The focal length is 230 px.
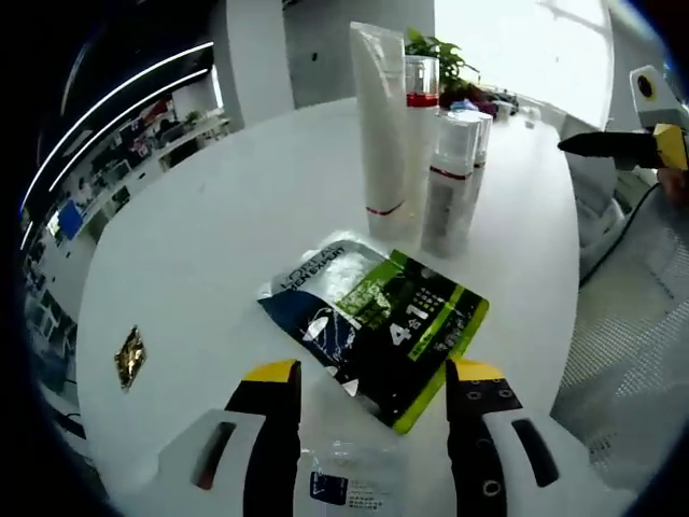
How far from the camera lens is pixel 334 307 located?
16.7 cm

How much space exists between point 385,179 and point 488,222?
14.1 cm

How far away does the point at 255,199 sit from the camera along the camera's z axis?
0.967ft

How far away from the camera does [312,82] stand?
2284mm

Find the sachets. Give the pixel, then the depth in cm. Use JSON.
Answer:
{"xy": [371, 323], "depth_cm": 15.7}

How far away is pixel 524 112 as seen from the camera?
39.84 inches

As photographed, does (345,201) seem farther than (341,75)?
No

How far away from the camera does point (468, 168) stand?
0.448 ft

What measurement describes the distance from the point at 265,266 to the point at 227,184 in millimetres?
271

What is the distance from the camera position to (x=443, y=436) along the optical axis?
0.340 feet

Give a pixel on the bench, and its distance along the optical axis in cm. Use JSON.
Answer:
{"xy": [206, 237], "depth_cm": 24.8}

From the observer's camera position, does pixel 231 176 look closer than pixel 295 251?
No

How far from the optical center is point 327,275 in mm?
188

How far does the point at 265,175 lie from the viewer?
0.355 m

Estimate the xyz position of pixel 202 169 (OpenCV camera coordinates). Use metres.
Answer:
(-0.450, -0.262, 0.463)

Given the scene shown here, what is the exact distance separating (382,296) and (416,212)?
10.0 cm

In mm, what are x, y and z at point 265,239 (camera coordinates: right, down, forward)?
(-112, -28, 232)

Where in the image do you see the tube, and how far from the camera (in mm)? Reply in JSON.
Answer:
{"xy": [378, 129], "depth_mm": 139}

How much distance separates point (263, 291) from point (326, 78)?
124.27 inches

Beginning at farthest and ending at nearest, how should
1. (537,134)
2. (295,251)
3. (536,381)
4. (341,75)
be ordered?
(341,75) → (537,134) → (295,251) → (536,381)
